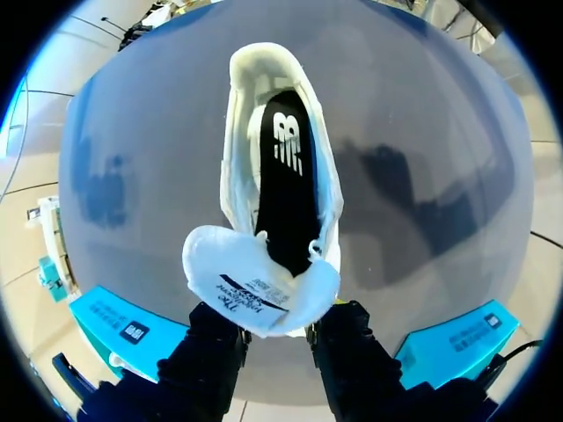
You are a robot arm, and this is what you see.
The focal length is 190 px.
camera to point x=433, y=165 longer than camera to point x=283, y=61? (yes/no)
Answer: yes
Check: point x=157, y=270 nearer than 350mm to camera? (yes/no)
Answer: yes
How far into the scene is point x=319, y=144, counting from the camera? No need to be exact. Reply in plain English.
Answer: The photo places point x=319, y=144 at a depth of 115mm.
